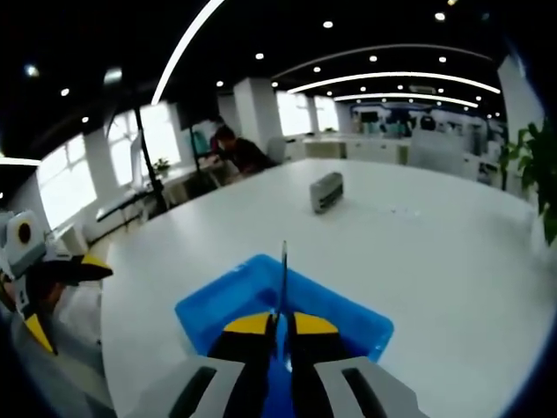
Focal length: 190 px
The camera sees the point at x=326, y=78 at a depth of 13 ft.
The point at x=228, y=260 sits 1 ft from the camera.
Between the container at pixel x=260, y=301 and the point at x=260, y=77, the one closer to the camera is the container at pixel x=260, y=301.
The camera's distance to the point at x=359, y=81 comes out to 13 ft.
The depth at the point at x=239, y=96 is 11 ft.
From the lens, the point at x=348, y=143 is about 8 ft away.
